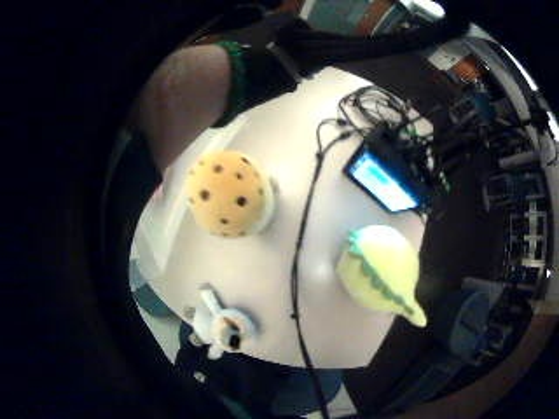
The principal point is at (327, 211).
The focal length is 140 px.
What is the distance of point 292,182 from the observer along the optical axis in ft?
0.783

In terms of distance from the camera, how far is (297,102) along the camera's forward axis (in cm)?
25.3

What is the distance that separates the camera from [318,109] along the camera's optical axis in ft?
0.860

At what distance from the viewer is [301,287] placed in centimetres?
22.5

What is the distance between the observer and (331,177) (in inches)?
9.99

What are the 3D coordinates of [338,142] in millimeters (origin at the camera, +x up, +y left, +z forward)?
(136, -20, 261)

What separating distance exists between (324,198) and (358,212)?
2.73 inches

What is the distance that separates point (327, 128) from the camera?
25.9 cm

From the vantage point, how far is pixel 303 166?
245mm

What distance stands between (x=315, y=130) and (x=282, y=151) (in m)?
0.080

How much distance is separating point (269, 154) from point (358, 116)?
0.216 meters

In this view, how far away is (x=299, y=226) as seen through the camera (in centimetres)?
23.5

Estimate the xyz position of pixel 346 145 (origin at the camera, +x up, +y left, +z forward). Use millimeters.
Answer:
(130, -38, 265)

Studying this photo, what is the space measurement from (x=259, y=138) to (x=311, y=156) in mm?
109

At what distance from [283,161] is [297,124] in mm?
87

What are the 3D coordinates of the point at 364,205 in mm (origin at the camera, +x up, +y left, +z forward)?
(11, -68, 263)

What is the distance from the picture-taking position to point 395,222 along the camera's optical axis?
27.6cm

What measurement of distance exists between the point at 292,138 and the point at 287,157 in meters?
0.043
